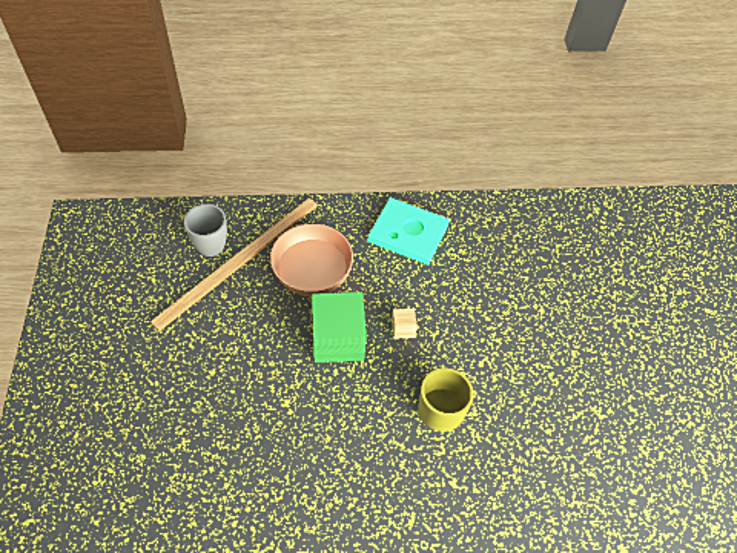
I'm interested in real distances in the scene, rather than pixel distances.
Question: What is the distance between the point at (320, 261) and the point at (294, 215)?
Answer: 0.08m.

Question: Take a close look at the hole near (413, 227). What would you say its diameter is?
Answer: 0.03m.

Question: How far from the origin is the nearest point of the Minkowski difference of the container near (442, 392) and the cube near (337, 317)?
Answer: 0.07m.

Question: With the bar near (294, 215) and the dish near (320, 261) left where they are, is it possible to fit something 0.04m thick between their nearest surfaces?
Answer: No.

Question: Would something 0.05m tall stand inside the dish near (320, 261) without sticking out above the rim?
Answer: No.

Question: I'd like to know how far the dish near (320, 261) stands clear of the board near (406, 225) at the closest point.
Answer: 0.03m.

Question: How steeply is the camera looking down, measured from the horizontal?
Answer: 56 degrees.

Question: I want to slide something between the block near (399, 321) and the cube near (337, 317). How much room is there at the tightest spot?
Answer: 0.04m.

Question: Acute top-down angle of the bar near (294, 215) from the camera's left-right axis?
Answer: 48 degrees.

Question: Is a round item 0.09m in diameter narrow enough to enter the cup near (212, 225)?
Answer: No.

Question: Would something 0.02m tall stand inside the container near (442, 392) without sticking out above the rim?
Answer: Yes.

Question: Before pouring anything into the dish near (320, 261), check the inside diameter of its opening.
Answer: 0.09m.

